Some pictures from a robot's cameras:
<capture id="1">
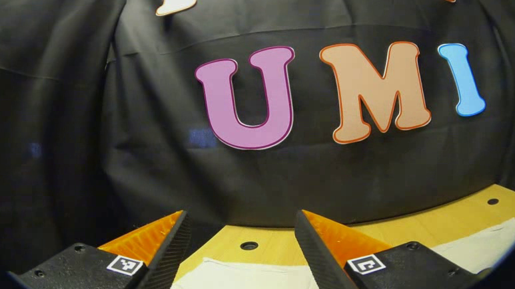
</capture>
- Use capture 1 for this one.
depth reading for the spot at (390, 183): 53.8 cm.
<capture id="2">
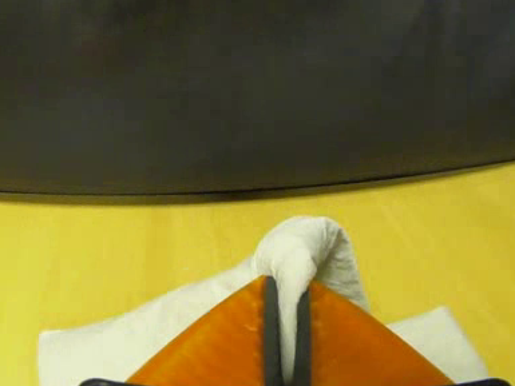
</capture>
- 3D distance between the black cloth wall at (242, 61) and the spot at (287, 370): 36.2 cm.
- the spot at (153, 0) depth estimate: 33.7 cm.
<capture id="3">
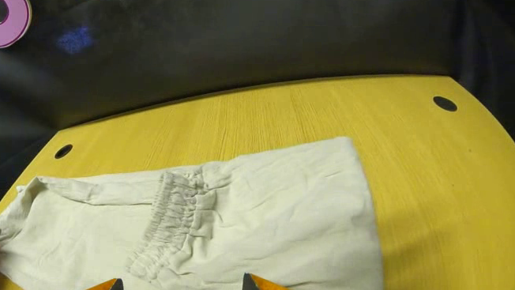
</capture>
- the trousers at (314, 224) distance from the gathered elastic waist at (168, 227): 14.4 cm.
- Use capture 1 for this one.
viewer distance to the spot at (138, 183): 66.6 cm.
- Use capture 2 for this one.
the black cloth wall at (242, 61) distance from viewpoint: 40.4 cm.
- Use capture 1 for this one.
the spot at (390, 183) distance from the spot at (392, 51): 43.6 cm.
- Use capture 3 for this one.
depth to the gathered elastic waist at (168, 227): 23.2 cm.
